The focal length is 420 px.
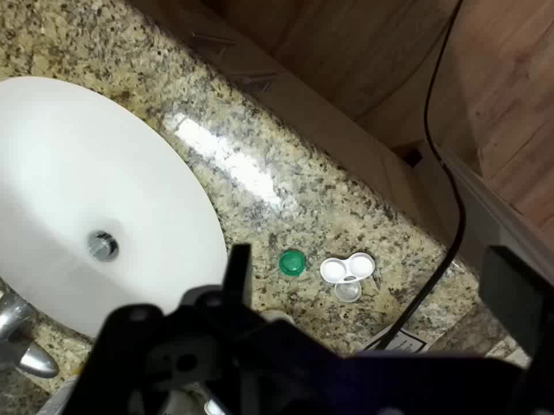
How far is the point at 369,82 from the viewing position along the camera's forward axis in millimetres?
1219

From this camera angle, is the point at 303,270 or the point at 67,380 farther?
the point at 67,380

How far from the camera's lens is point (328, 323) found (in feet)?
1.730

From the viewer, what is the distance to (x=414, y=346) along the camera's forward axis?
51.0 cm

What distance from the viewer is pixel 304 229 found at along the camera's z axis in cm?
49.4

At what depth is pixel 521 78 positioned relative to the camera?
1.131 m

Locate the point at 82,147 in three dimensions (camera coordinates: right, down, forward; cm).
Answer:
(-23.5, -7.2, 52.0)

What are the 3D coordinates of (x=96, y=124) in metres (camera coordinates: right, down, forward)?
(-0.212, -0.097, 0.505)

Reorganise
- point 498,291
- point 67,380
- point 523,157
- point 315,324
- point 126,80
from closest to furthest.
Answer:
point 498,291 < point 126,80 < point 315,324 < point 67,380 < point 523,157

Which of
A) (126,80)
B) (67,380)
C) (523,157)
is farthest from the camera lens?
(523,157)

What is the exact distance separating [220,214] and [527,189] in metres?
1.080

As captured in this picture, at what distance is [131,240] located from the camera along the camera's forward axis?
0.551m

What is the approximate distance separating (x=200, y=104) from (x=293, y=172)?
0.127 meters

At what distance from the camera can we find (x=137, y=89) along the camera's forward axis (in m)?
0.479

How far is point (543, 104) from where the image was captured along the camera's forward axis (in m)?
1.141

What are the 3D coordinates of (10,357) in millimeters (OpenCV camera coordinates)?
(-376, 211, 608)

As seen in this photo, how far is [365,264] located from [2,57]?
481 mm

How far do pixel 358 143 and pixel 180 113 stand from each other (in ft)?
1.061

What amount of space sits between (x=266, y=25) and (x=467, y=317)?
1015 millimetres

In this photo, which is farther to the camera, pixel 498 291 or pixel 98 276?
pixel 98 276

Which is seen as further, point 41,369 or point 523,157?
point 523,157

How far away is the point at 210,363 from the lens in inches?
4.59

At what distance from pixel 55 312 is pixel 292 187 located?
0.400 meters
